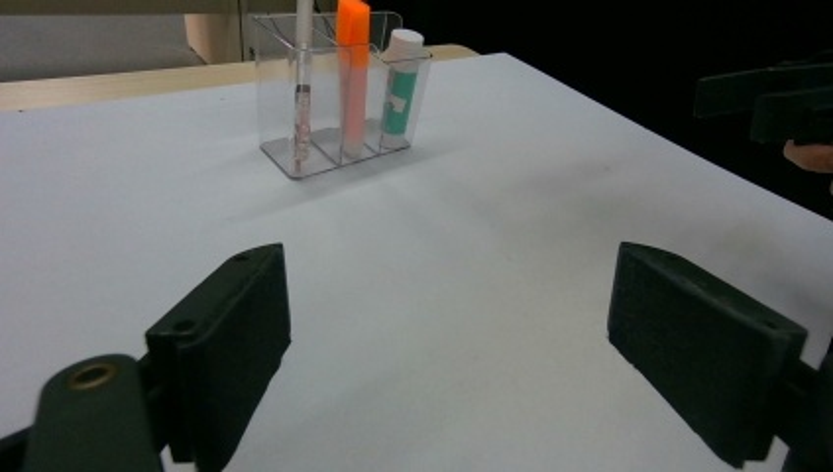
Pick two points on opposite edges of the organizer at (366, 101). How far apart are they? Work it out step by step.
Physical span ~ 13.1 cm
Edge pixels: (258, 98), (423, 88)
Apparent span = sqrt((423 - 258)**2 + (98 - 88)**2) = 165 px
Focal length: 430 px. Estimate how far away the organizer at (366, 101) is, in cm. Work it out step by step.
Depth = focal length * physical span / apparent span = 430 * 13.1 / 165 = 34.1 cm
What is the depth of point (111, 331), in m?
0.212
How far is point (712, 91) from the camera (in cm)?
27.7
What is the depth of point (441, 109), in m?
0.479
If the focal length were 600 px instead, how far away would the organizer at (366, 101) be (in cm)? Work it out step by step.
Depth = focal length * physical span / apparent span = 600 * 13.1 / 165 = 47.6 cm
